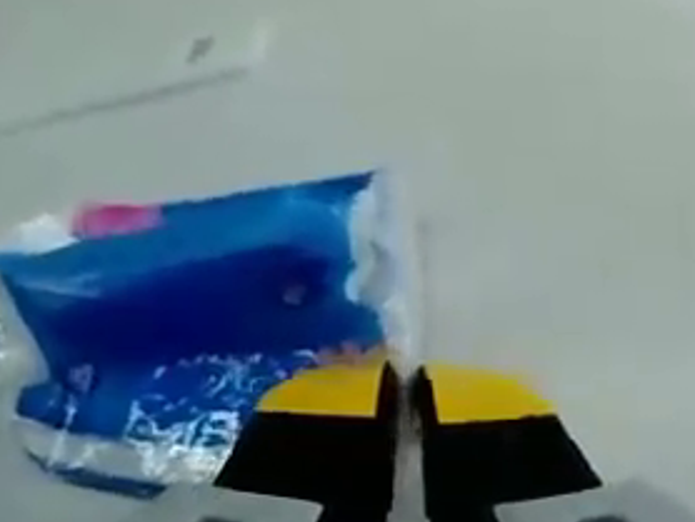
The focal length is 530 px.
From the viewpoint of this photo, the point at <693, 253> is 13.3 centimetres away.
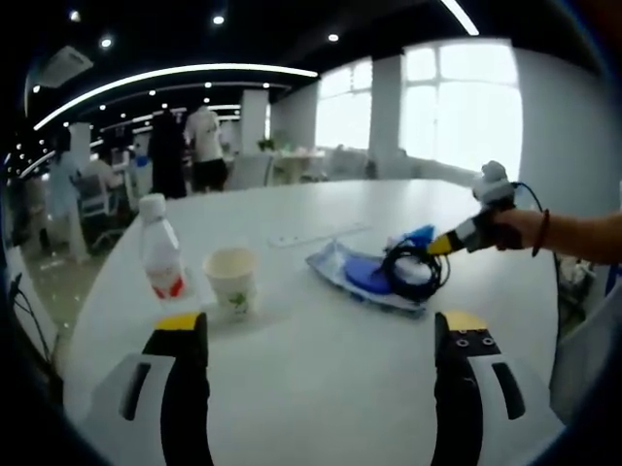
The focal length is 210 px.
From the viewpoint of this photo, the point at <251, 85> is 439.2 centimetres away.
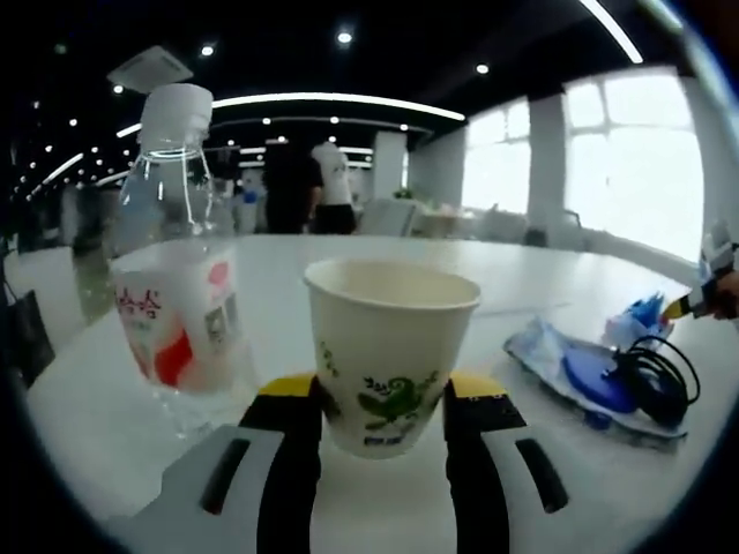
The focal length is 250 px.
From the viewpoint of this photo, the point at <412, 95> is 345.0 centimetres away.
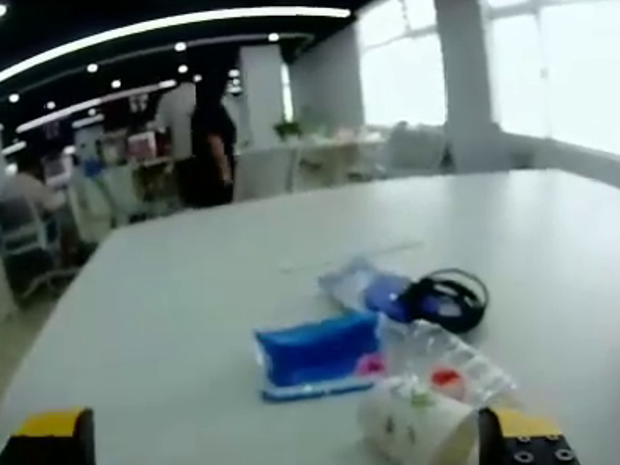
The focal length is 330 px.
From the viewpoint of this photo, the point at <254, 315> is 43.4 centimetres away.
